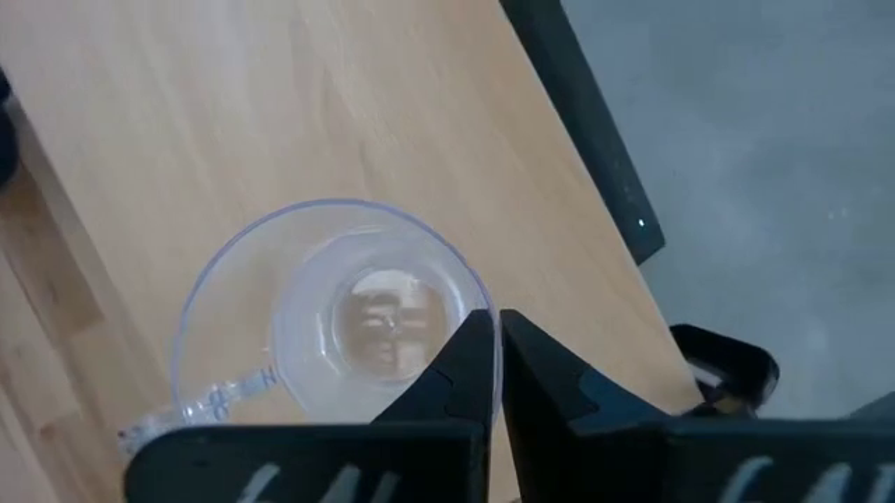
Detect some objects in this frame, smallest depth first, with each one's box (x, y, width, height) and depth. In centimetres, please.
black object: [671, 324, 108, 92]; 30.5 cm
black object: [502, 0, 164, 264]; 70.0 cm

